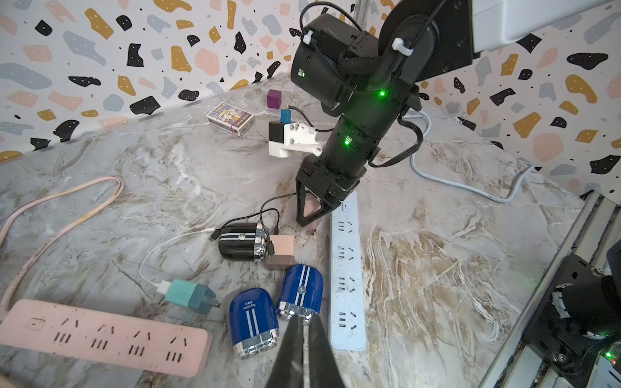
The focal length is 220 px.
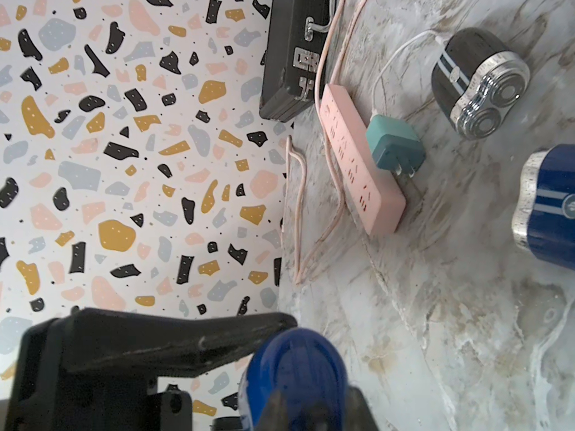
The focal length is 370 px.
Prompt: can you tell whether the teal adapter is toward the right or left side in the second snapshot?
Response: right

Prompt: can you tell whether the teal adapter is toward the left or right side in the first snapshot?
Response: left

